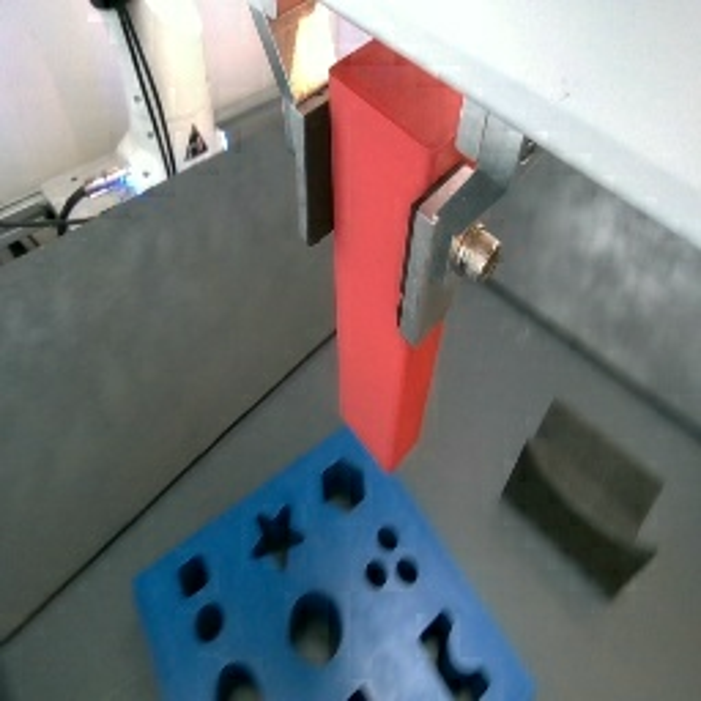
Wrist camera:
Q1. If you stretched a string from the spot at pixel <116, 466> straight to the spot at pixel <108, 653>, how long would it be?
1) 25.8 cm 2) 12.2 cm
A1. 2

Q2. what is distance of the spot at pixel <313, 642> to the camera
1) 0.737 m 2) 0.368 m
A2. 2

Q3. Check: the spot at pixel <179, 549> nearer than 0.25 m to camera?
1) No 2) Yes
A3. 1

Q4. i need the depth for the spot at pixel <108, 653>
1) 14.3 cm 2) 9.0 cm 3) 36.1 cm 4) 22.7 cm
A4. 3

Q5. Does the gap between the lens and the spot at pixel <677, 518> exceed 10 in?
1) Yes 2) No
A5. 1

